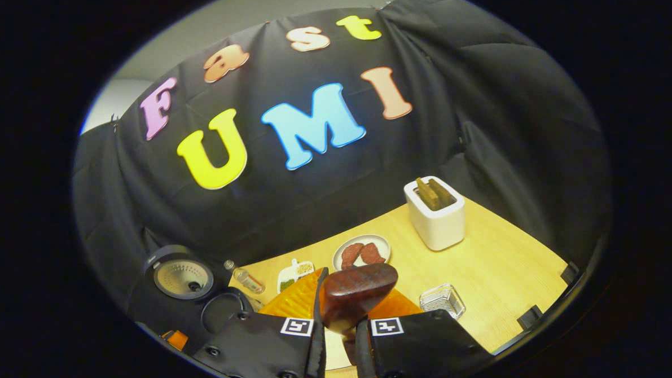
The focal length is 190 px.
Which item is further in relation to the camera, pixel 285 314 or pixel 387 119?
pixel 387 119

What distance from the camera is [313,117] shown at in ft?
2.22

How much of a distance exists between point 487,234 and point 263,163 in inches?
33.46

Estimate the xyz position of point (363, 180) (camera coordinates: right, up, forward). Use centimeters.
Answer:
(12.0, 4.0, 78.1)

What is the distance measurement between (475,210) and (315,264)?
63.7 cm

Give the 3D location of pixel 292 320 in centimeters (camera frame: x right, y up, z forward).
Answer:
(-2.1, -6.9, 6.1)

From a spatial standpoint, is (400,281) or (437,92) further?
(437,92)

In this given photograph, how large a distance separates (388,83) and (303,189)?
0.69m

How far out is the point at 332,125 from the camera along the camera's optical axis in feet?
2.29

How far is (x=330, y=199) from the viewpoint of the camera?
773 mm

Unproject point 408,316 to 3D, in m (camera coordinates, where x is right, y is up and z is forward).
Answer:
(0.034, -0.069, 0.060)

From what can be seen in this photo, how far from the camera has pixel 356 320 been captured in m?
0.07

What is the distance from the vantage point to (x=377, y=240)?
600mm

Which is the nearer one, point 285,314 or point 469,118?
point 285,314

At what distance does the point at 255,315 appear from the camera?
0.06 m

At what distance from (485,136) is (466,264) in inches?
28.20

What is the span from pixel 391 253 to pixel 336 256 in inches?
7.61

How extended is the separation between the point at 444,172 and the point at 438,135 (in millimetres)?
235

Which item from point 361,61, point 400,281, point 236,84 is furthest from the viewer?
point 361,61

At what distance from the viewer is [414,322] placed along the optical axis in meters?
0.05

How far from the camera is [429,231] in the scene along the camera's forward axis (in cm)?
43.0

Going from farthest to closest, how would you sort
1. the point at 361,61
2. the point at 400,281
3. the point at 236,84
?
the point at 361,61
the point at 236,84
the point at 400,281

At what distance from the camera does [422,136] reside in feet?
2.66
